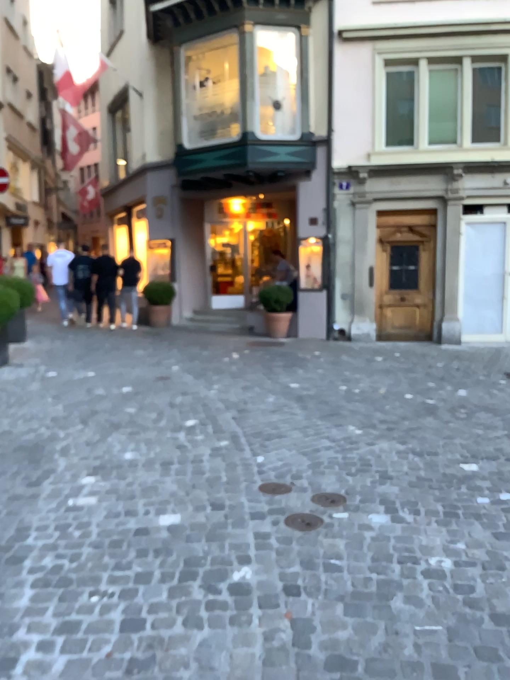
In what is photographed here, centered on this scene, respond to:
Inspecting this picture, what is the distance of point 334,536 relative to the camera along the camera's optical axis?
2750 millimetres

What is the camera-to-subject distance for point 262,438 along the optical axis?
4410 mm

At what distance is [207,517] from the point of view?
9.78 feet

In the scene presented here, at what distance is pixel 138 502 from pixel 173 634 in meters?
1.22

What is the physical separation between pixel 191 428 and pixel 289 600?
257 centimetres

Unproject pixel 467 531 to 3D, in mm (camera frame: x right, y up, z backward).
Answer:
(1024, -953, -2760)

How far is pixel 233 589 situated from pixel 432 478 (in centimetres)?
164

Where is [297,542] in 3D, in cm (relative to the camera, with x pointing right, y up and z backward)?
(21, -98, -271)

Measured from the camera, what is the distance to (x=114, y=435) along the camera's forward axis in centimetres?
451

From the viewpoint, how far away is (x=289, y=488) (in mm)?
3371

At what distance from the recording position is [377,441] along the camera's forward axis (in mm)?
4246

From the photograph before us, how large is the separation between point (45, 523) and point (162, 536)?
2.14ft

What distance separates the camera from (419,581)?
2.34m

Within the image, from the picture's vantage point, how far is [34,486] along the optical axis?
346 cm

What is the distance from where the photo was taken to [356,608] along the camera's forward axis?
2174 mm

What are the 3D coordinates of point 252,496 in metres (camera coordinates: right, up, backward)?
(-0.01, -0.93, -3.26)
